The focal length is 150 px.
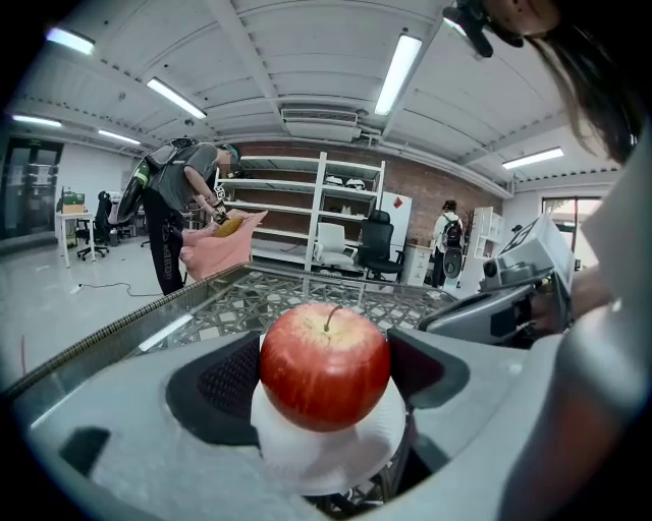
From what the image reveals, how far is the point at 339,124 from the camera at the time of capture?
2252 mm

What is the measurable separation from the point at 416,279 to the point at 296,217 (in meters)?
2.72

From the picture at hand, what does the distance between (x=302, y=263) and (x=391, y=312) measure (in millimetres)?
2457

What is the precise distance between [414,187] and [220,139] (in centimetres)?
483.4

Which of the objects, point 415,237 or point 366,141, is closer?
point 366,141

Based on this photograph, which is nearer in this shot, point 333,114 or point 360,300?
point 360,300

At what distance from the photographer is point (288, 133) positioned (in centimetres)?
274.7

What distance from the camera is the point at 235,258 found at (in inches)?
48.92

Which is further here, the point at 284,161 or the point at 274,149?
the point at 274,149

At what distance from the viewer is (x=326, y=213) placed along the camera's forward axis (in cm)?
251.6

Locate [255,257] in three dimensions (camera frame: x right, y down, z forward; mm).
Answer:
(-1359, 21, 2785)

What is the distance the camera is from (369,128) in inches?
92.63

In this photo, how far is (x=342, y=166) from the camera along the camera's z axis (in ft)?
7.95

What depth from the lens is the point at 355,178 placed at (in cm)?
291.9

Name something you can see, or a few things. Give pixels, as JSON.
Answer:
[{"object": "red apple", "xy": [326, 363]}, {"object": "small white plate", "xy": [326, 458]}, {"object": "person", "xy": [178, 215]}]

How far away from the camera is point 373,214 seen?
7.633ft

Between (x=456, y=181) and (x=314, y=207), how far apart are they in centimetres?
357.9

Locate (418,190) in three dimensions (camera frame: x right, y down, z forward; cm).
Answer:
(204.8, -147.8, 297.6)
